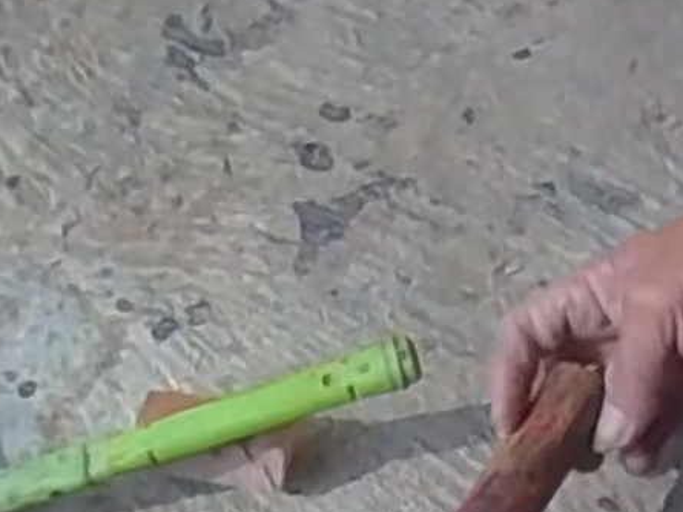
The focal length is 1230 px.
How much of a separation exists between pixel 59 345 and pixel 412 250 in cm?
18.0

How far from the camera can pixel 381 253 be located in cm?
62.8

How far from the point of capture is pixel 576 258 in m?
0.626

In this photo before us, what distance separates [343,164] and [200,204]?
0.253 ft

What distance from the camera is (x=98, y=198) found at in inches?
25.63

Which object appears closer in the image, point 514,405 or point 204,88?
point 514,405

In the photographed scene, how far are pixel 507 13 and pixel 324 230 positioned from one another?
0.170 meters

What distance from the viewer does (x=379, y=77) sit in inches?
26.79

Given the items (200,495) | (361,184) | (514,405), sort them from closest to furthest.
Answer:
(514,405)
(200,495)
(361,184)

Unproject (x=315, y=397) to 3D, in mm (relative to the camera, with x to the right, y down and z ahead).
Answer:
(-11, 61, 529)

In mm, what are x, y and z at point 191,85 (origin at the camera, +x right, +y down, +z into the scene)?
(-81, -93, 681)

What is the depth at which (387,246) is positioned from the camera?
2.067 feet

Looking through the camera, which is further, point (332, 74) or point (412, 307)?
point (332, 74)

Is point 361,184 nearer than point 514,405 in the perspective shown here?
No

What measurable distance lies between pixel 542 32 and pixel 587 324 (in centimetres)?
23.5

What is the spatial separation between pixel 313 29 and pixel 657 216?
219 mm

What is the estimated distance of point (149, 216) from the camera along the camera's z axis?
645 millimetres

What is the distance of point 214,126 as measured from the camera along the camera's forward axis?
2.189ft

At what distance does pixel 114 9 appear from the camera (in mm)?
704

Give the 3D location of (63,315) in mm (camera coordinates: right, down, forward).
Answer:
(-137, 29, 621)

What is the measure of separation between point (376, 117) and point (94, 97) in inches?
6.02

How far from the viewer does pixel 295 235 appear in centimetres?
63.5

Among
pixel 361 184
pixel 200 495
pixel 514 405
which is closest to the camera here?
pixel 514 405
